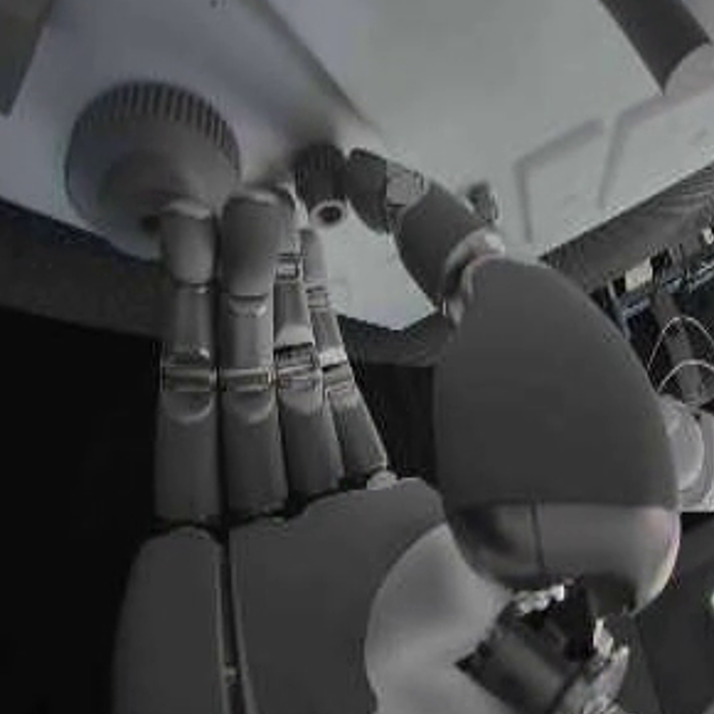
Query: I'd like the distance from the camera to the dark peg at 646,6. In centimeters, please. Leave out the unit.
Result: 4
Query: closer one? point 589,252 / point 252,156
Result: point 252,156
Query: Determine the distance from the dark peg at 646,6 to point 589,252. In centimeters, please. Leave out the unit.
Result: 37
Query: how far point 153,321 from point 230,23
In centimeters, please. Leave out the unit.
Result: 18
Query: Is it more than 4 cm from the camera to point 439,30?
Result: Yes
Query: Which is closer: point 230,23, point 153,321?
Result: point 230,23
